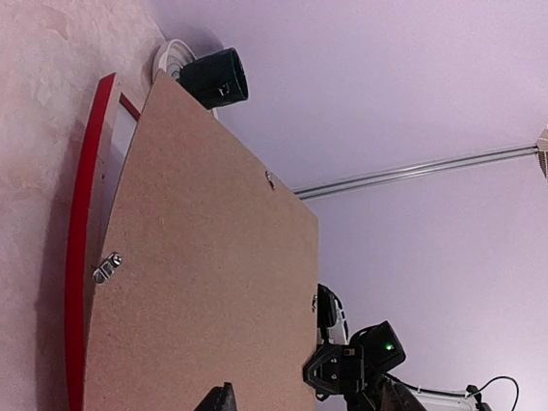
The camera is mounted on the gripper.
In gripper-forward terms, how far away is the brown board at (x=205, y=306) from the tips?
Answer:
Approx. 5.2 inches.
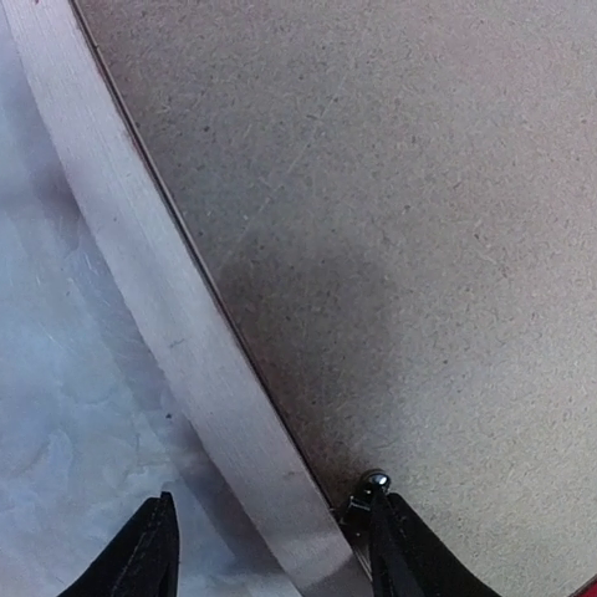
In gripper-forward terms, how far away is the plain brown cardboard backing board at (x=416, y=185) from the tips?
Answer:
Approx. 1.3 inches.
